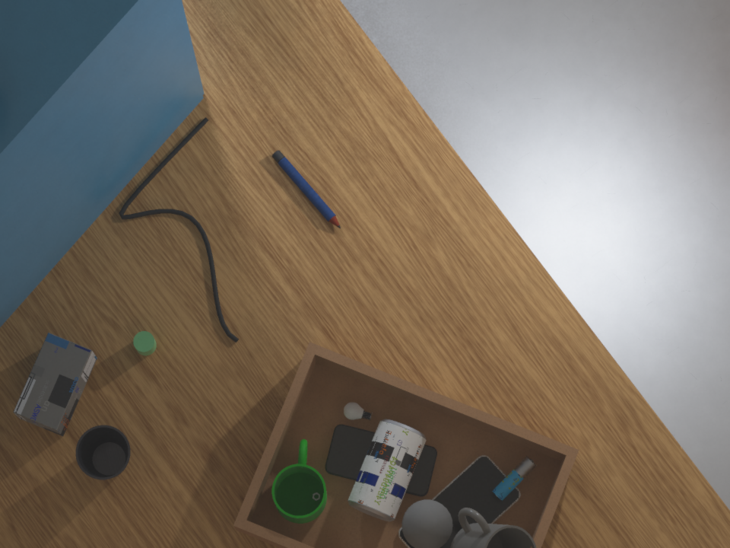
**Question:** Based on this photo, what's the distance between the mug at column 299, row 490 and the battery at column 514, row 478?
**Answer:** about 0.29 metres

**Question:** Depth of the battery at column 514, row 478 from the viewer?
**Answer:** about 3.04 metres

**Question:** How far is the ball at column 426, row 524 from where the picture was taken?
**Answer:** about 2.99 metres

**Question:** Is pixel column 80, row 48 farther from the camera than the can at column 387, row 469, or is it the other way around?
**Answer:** the can at column 387, row 469

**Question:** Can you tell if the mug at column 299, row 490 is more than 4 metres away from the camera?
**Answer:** no

